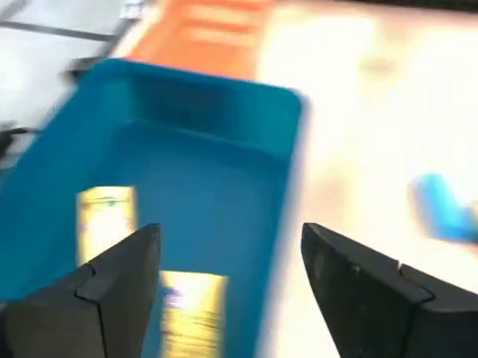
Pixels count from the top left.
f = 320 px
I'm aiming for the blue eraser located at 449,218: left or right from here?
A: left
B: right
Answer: B
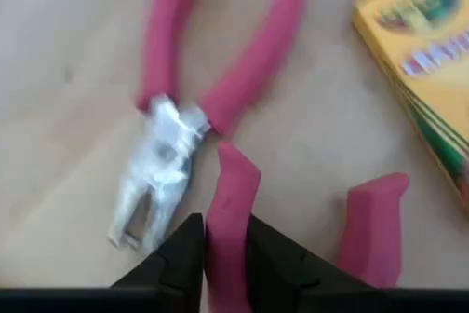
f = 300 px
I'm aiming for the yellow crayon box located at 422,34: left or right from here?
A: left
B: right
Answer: B
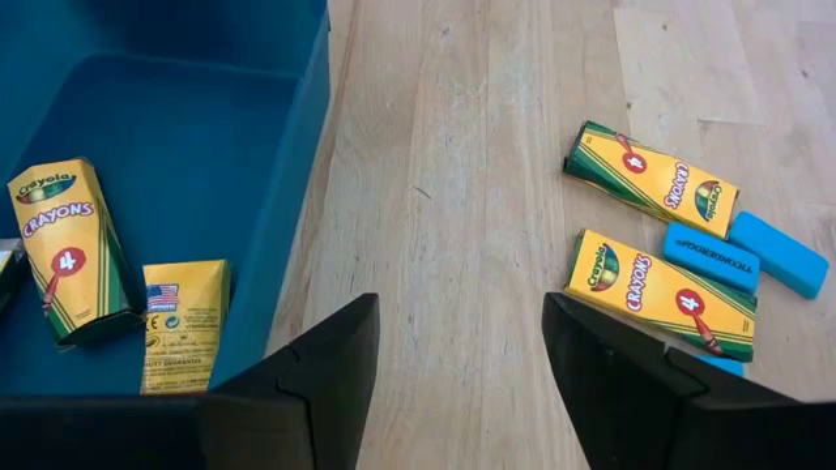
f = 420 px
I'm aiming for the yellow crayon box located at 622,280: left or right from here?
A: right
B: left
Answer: A
